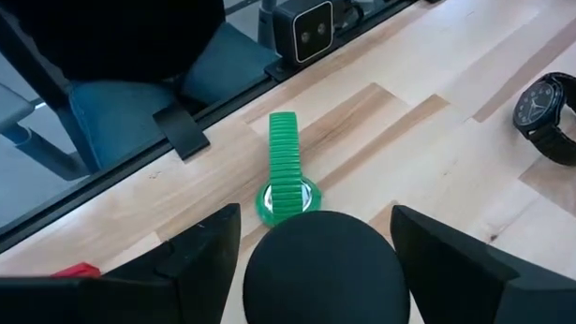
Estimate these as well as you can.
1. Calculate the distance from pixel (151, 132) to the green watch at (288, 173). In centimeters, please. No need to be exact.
That's roughly 42 cm.
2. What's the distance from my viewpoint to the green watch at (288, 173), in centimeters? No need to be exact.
Somewhere near 18 cm.
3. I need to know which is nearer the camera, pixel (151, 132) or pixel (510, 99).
The nearer one is pixel (510, 99).
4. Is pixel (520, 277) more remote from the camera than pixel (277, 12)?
No
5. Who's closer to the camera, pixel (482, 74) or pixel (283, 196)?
Going with pixel (283, 196).
